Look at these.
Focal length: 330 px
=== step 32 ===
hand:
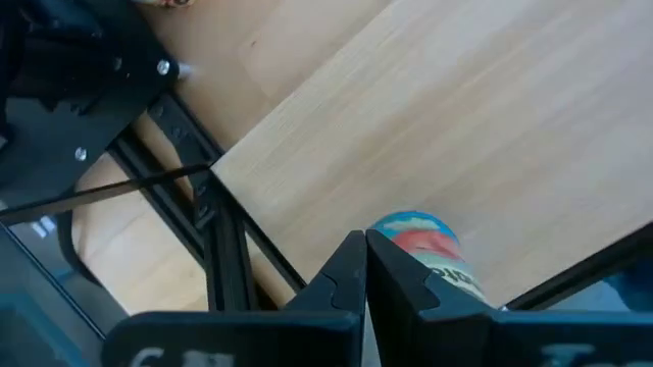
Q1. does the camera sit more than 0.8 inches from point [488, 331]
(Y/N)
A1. Y

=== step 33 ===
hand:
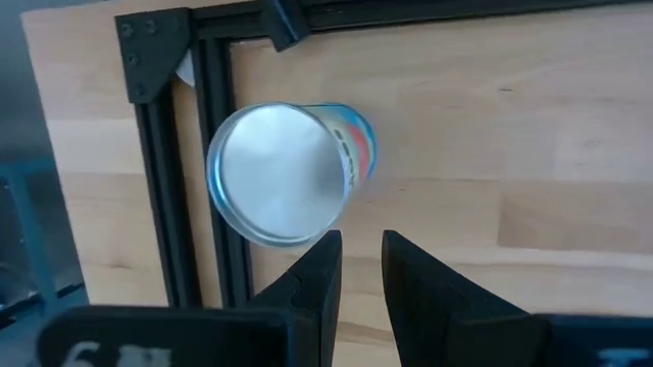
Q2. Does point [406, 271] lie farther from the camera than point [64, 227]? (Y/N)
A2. N

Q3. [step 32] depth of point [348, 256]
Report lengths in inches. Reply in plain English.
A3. Depth: 3.3 inches.

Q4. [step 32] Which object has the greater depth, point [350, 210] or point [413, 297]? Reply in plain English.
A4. I'd go with point [350, 210].

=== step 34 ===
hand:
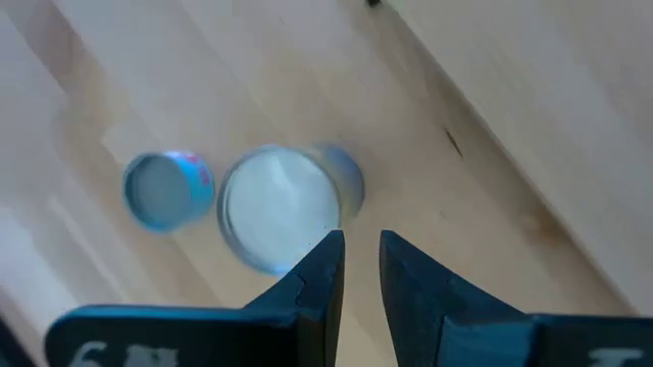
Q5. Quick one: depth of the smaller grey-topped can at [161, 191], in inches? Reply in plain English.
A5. The smaller grey-topped can at [161, 191] sits about 10.6 inches away.

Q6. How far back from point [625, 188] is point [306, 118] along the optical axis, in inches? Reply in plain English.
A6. Depth difference is 3.2 inches.

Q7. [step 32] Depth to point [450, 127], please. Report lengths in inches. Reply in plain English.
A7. Depth: 7.9 inches.

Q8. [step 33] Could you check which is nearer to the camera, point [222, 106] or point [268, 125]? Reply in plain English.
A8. Pretty sure it's point [268, 125].

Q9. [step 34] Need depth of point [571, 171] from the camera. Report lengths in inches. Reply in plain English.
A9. That's 7.1 inches.

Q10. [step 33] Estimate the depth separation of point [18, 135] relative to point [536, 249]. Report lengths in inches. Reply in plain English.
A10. About 48.1 inches.

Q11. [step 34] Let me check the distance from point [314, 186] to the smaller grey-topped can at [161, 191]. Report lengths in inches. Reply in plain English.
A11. Approximately 6.6 inches.

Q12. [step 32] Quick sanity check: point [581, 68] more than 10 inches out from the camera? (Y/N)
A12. N

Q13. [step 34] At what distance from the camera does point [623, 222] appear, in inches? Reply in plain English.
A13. It's roughly 7.0 inches from the lens.

